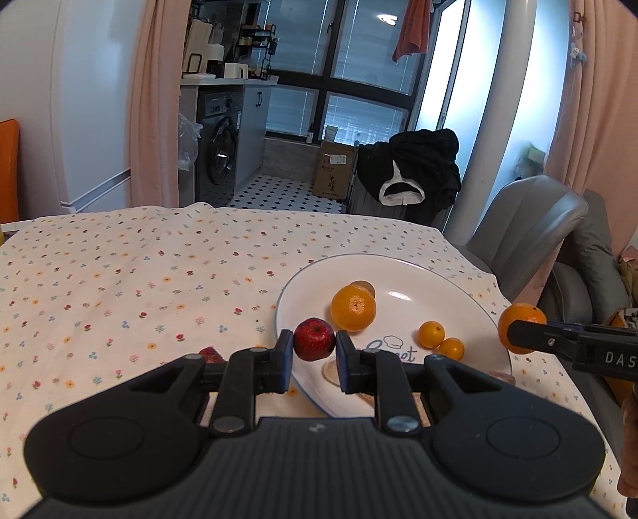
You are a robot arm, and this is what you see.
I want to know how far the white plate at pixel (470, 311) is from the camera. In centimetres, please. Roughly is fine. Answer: Around 27 cm
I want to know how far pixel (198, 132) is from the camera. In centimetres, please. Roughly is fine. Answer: Around 126 cm
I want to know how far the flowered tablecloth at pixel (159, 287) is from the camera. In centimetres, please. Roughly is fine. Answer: Around 27 cm
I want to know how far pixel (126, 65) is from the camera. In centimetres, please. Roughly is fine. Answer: Around 67 cm
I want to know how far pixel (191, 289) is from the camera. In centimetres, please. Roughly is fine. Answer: Around 27 cm
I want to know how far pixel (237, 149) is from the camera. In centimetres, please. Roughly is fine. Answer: Around 192 cm
